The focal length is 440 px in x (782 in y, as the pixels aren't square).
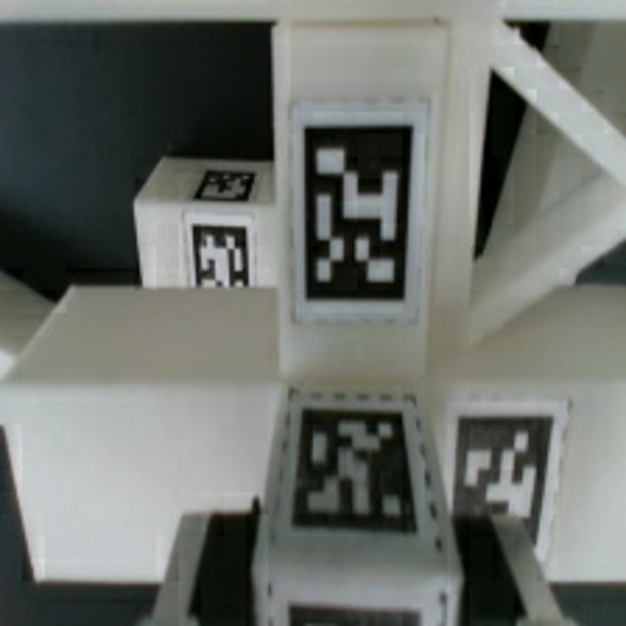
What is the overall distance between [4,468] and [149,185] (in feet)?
0.440

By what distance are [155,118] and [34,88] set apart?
0.164 feet

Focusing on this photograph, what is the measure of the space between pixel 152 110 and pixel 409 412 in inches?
5.66

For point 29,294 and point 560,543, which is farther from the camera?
point 29,294

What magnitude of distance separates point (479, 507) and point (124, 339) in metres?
0.082

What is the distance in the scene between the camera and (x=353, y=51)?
0.076m

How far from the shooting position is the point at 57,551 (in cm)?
10.1

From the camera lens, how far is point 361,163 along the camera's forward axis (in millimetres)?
80

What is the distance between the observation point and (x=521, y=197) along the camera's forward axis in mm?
167

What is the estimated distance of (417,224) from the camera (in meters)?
0.083

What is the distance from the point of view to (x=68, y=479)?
0.317 ft

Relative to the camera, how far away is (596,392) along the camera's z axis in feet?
0.301

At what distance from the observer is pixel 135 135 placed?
7.20 inches

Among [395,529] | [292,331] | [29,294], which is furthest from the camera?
[29,294]

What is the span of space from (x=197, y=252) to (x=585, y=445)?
123mm

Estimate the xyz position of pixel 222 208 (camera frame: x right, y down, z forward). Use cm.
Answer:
(-3.4, -2.0, 15.7)

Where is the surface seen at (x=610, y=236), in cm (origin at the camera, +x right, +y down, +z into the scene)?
(6.2, -0.9, 9.3)

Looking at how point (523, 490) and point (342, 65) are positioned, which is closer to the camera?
point (342, 65)

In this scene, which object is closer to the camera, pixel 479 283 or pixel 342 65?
pixel 342 65

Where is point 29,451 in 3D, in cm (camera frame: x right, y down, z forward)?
(-6.2, 1.7, 9.5)

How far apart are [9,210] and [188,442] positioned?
15.1 cm

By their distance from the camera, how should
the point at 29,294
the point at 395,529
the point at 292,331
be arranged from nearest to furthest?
the point at 395,529 < the point at 292,331 < the point at 29,294

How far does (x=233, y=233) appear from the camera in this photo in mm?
159
